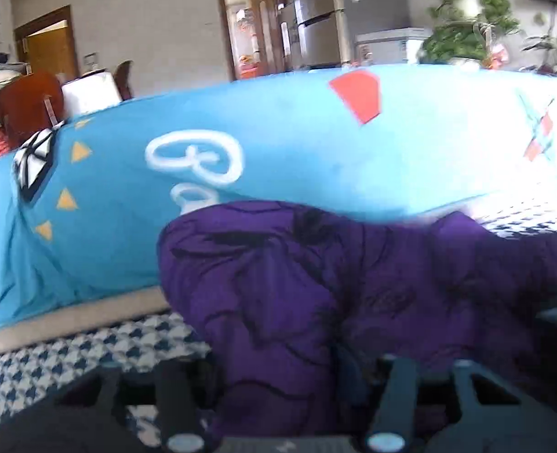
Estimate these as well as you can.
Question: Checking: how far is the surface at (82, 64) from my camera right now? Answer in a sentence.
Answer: Its depth is about 3.20 metres.

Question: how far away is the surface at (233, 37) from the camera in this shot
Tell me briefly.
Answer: Roughly 3.84 metres from the viewpoint.

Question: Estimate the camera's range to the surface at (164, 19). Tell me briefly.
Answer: Roughly 3.30 metres.

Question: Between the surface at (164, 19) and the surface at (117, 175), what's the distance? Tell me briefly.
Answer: 4.06 metres or so.

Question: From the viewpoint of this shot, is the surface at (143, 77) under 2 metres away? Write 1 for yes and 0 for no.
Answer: 0

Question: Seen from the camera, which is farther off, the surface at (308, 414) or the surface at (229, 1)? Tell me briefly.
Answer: Looks like the surface at (229, 1).

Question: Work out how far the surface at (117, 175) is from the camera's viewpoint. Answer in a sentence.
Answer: I'd say 0.28 metres.

